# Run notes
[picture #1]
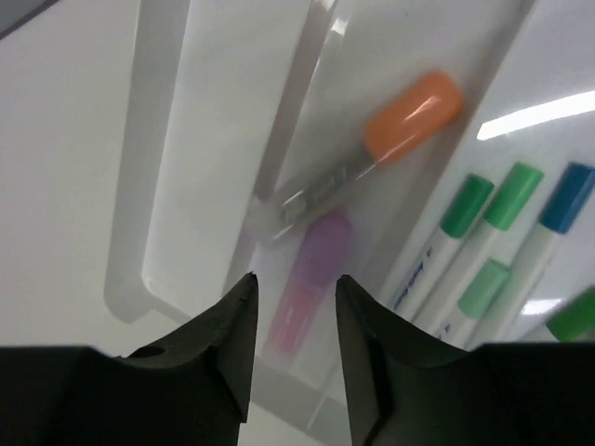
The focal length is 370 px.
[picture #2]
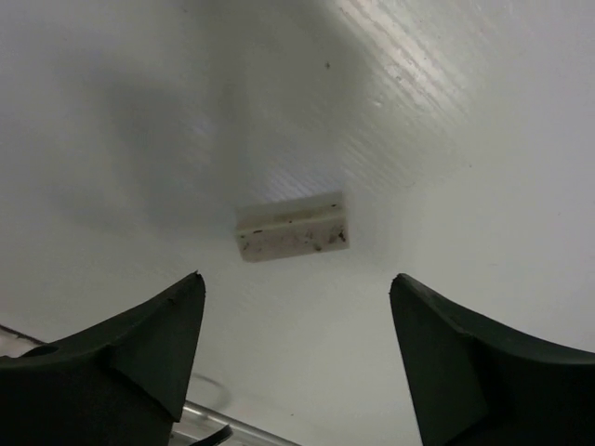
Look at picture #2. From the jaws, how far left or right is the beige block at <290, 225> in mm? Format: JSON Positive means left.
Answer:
{"left_mm": 3}
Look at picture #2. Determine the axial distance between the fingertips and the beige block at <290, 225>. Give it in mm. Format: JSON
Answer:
{"value_mm": 33}
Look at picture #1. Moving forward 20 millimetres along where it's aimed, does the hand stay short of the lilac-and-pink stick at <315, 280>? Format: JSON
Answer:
{"value": true}
